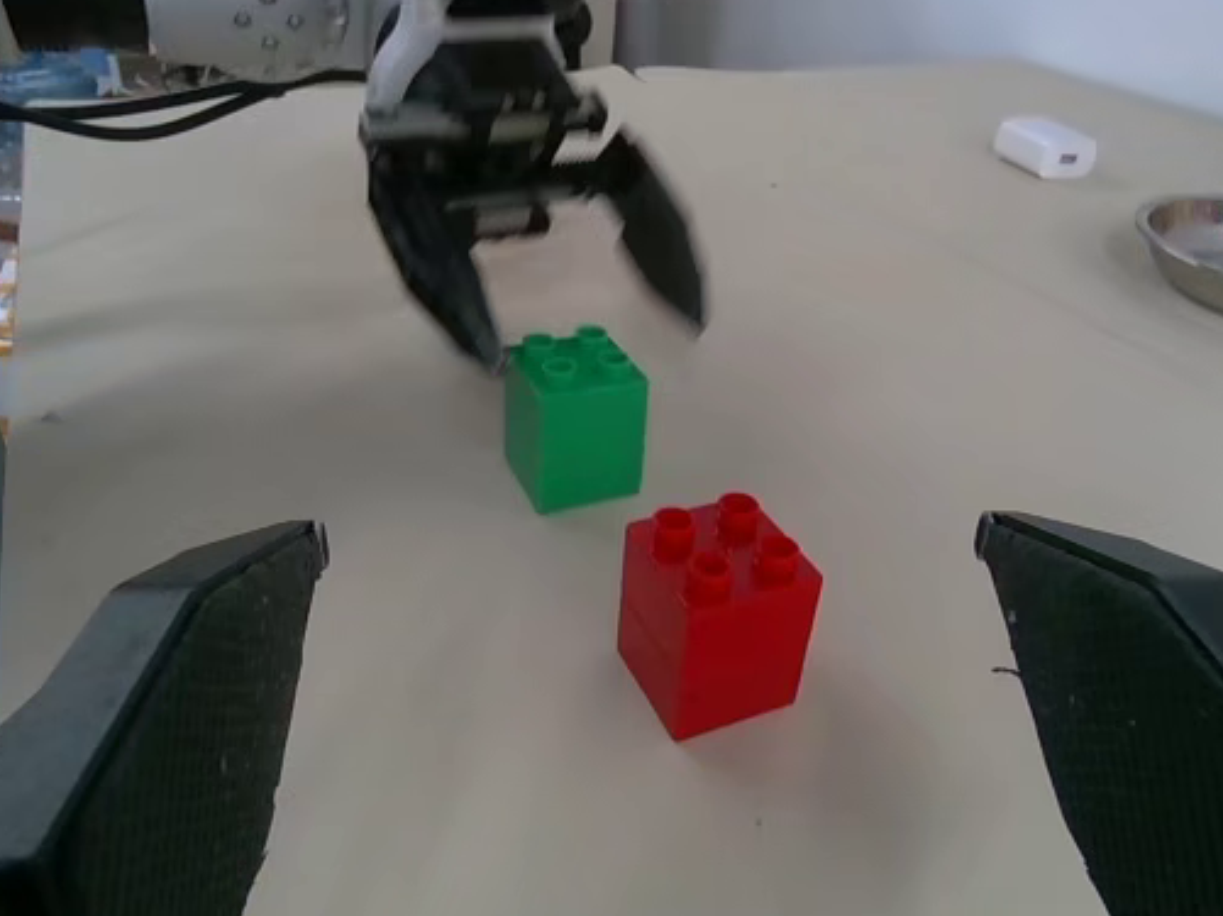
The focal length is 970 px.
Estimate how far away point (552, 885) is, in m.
0.178
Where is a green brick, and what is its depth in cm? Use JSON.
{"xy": [574, 394], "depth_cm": 25.4}
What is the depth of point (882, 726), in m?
0.213
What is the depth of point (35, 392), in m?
0.309
